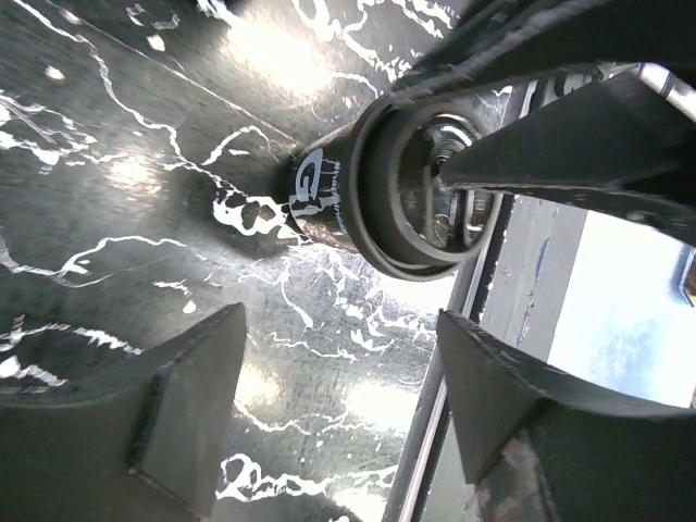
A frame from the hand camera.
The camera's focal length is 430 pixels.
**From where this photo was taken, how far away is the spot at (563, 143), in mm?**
The camera is 142 mm from the spot at (563, 143).

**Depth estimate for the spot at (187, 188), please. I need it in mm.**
It's 226 mm away.

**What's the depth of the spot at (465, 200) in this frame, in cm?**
Estimated at 19.3 cm.

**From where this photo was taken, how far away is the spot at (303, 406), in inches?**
I'd estimate 11.0 in.

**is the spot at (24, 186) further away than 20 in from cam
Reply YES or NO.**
NO

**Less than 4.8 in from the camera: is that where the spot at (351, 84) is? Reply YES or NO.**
NO

